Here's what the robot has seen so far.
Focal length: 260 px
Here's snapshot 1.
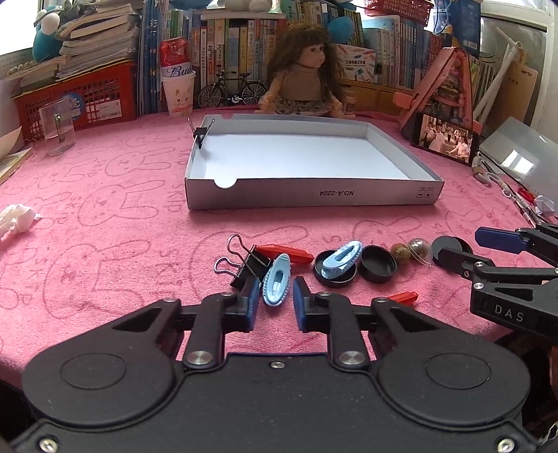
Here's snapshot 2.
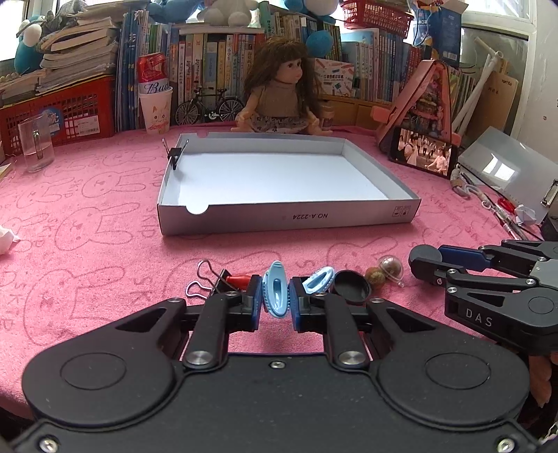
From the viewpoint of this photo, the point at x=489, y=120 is 59.6cm away.
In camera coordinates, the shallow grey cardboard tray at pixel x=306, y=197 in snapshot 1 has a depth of 25.9cm.
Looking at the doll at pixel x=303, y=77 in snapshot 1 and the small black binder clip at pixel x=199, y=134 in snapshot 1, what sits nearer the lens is the small black binder clip.
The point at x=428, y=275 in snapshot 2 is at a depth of 19.4cm.
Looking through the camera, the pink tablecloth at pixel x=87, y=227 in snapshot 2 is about 23.4cm away.
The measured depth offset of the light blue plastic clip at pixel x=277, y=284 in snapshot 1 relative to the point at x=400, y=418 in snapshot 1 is 13.9cm.
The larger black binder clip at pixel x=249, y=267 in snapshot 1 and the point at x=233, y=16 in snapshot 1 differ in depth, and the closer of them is the larger black binder clip at pixel x=249, y=267 in snapshot 1.
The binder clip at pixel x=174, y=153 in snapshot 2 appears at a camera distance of 32.0cm.
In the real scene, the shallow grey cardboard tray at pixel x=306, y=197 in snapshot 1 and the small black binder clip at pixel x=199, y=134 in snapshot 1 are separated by 17.3cm, point to point.
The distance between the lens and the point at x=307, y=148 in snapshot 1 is 39.7cm.
